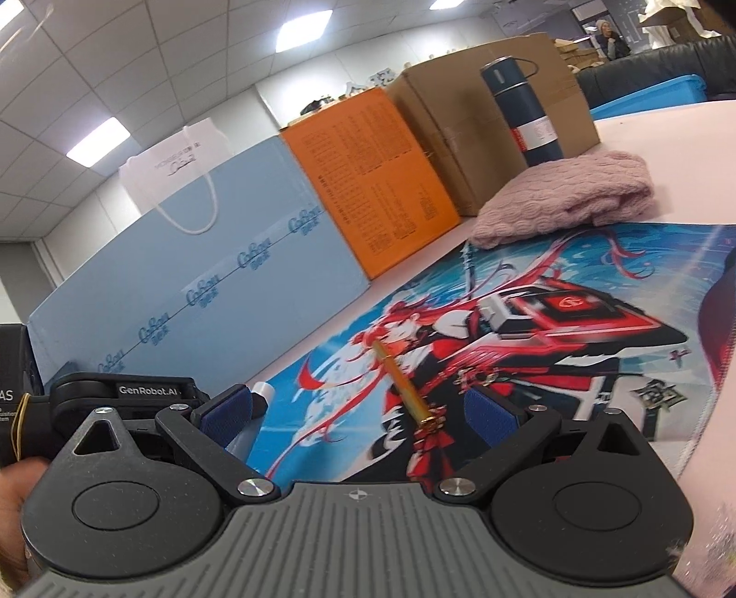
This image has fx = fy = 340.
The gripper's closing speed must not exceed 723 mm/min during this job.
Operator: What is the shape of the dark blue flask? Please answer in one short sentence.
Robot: The flask is cylindrical.
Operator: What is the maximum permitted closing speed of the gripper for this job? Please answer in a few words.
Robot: 723 mm/min
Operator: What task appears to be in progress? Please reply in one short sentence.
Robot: A hand-held gripper device appears to be in use for handling small items on a table.
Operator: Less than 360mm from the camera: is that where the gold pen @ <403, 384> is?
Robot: Yep
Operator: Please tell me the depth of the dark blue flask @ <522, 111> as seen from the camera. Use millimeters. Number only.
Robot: 397
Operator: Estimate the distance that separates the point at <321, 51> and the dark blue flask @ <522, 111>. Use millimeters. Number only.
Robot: 4384
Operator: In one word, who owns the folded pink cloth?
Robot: Unknown
